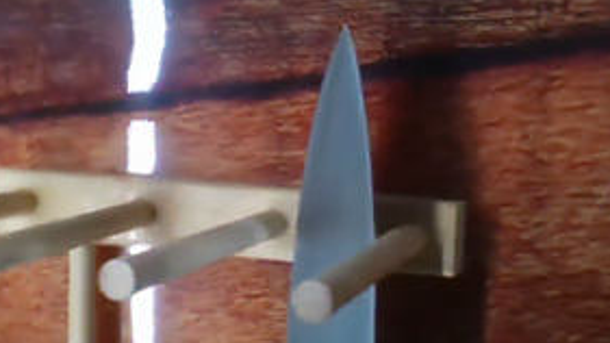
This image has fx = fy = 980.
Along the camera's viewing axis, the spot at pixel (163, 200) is 316 mm out.
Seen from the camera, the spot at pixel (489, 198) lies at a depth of 287 mm.
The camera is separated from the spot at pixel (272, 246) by 300 mm.
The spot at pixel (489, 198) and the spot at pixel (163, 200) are 104 mm apart.
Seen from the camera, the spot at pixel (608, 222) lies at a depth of 276 mm.
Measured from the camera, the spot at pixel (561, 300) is 282 mm away.
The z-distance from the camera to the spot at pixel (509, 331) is 288 mm.
